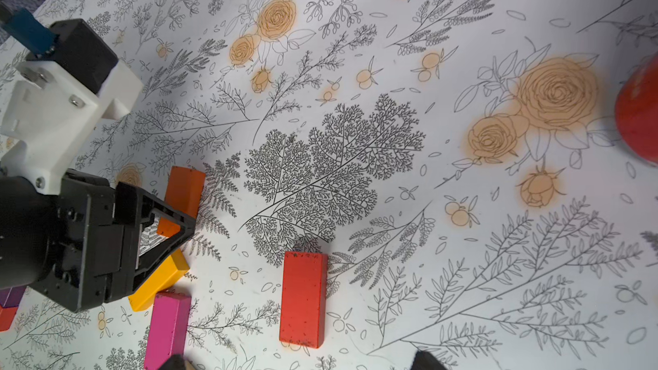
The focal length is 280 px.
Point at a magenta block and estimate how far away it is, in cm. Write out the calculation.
Location: (173, 304)
Edge pixels: (150, 330), (185, 335)
Size in the image = √((185 - 150)² + (335 - 330)²) = 35 px
Physical size ≈ 3.1 cm
Distance from the camera = focal length × physical size / size in the image = 280 × 3.1 / 35 = 24.8 cm
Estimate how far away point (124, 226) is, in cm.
17.1
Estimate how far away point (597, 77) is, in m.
0.165
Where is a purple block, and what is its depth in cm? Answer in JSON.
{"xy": [10, 297], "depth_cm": 32.5}
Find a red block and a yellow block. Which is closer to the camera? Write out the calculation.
Red block: pixel (305, 266), depth ≈ 19.9 cm
Yellow block: pixel (173, 267), depth ≈ 24.1 cm
Compare the depths: 19.9 < 24.1
Closer to the camera: red block
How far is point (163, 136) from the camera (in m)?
0.287
